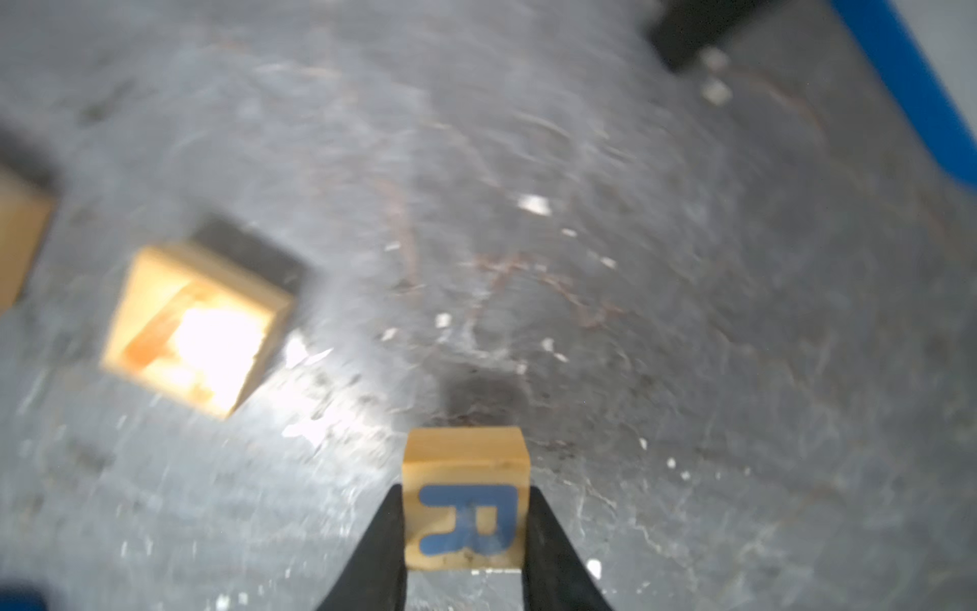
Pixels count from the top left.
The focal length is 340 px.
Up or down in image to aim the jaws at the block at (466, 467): up
